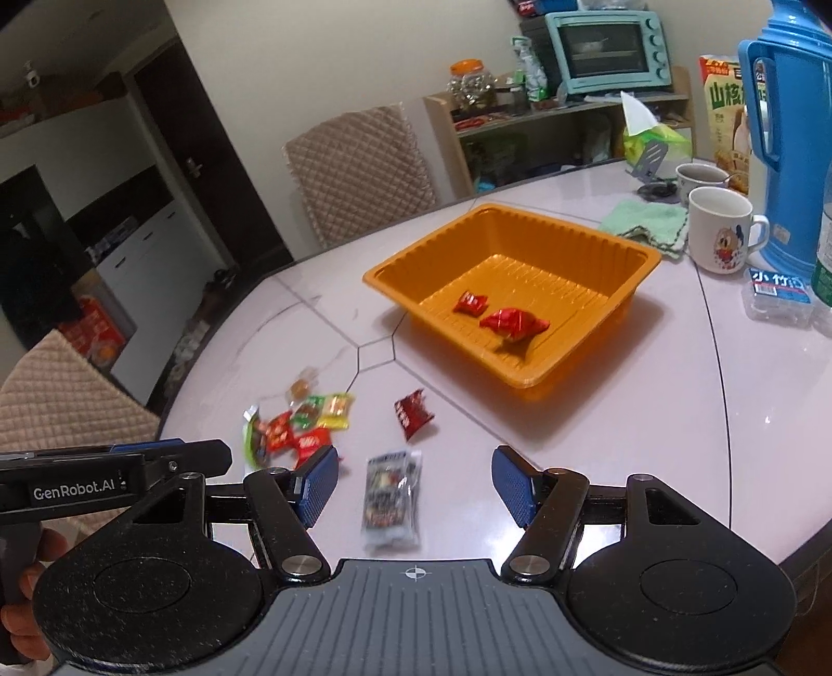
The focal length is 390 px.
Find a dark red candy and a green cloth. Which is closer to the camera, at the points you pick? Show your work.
Dark red candy: at (512, 325), depth ≈ 35.8 cm
Green cloth: at (660, 226), depth ≈ 41.5 cm
Depths: 35.8 < 41.5
Answer: dark red candy
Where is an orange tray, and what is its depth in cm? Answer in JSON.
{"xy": [567, 273], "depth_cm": 42.9}
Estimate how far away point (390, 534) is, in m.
0.269
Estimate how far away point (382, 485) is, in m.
0.298
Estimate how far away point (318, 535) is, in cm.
30.8
